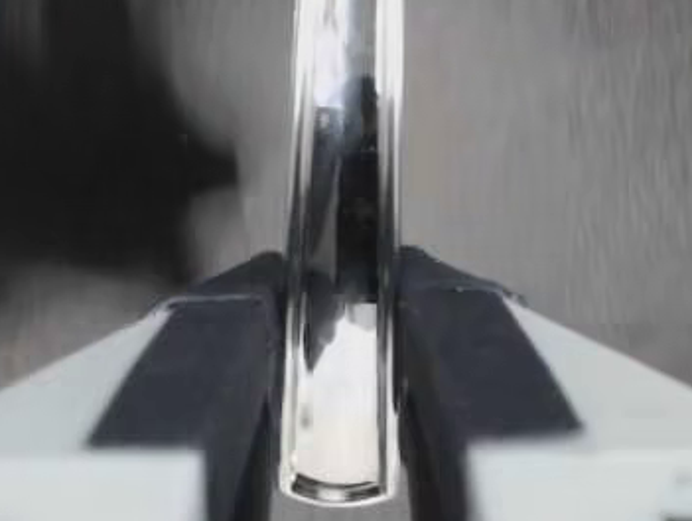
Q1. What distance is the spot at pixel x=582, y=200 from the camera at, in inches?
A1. 8.3in

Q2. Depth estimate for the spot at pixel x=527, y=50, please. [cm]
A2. 19.8cm

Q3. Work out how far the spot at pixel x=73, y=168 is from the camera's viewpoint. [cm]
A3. 17.8cm

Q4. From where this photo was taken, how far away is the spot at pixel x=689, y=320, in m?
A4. 0.226m

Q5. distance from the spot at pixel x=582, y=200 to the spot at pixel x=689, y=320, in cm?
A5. 3.4cm

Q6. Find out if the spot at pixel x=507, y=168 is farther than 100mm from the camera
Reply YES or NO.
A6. YES

